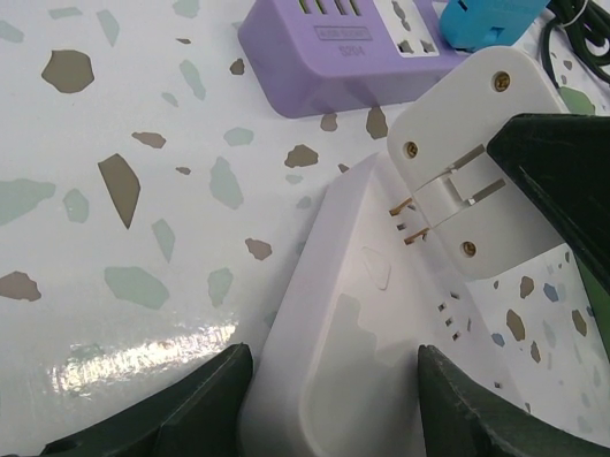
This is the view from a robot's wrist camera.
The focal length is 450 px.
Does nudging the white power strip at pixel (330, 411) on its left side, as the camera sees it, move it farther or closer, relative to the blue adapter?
closer
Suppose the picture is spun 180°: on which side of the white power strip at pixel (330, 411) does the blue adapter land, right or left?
left
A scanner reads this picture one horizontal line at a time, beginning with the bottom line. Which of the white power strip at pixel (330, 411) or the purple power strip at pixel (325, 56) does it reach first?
the white power strip
